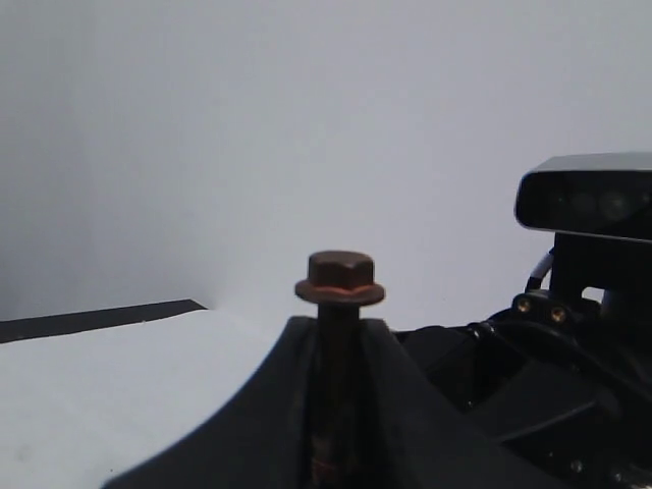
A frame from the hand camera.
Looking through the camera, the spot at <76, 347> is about 0.587 m away.
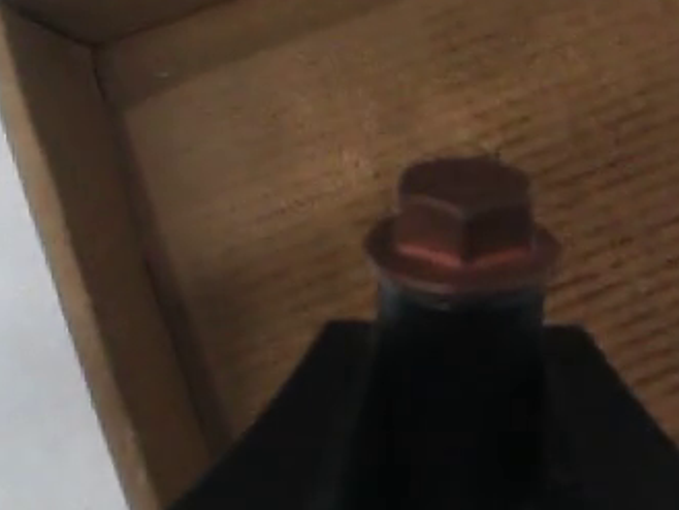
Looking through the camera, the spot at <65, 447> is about 0.230 m away.
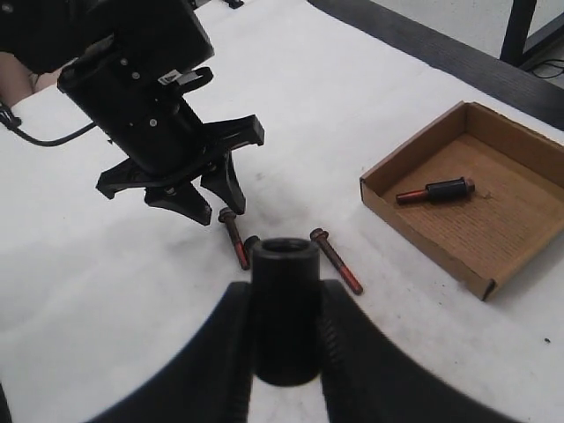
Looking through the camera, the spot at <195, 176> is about 0.379 m away.
